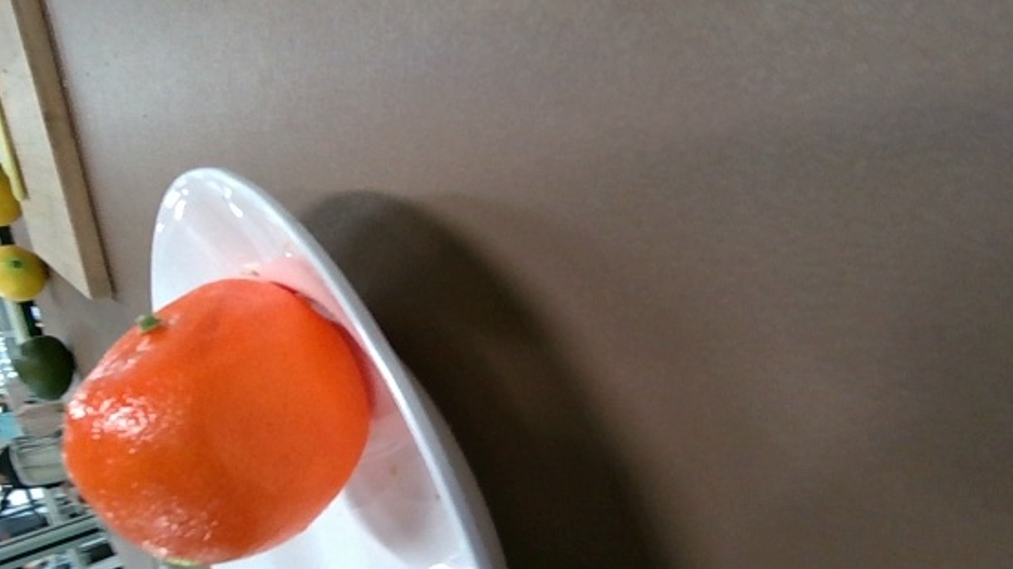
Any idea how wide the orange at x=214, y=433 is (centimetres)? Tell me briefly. Side to side, the width of the orange at x=214, y=433 is about 6.2 cm.
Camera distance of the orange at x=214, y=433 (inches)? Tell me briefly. The camera is separated from the orange at x=214, y=433 by 5.9 in.
